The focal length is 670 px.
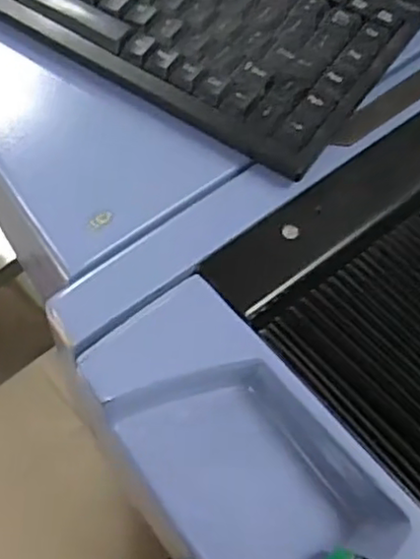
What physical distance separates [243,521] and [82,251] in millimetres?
153

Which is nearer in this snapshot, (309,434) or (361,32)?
(309,434)

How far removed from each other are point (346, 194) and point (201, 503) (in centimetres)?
17.3

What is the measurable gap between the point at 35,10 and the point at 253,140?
0.158 metres

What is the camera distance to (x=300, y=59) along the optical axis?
1.221ft

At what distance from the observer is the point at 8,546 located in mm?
1166

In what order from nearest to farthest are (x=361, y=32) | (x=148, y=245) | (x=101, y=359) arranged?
(x=101, y=359) < (x=148, y=245) < (x=361, y=32)

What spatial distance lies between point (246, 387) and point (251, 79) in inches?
6.49

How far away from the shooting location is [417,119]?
0.384 m

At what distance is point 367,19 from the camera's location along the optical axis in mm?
383

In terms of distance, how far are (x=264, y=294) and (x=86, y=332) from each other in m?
0.088

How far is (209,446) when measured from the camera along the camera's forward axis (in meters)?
0.317

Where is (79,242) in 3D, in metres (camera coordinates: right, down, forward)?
(-0.067, -0.019, 0.340)

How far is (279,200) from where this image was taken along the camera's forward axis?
352 millimetres

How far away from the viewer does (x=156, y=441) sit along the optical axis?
0.316m

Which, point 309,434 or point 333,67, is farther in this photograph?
point 333,67

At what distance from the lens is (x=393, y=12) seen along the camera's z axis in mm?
385

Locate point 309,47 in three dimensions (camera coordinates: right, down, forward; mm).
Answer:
(53, -126, 376)

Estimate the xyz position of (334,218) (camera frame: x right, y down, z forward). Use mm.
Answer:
(63, -31, 350)

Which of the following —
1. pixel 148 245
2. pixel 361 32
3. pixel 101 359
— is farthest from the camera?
pixel 361 32

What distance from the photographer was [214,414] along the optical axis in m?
0.319

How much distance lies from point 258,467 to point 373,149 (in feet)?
0.591

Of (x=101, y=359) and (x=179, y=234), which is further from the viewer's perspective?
(x=179, y=234)
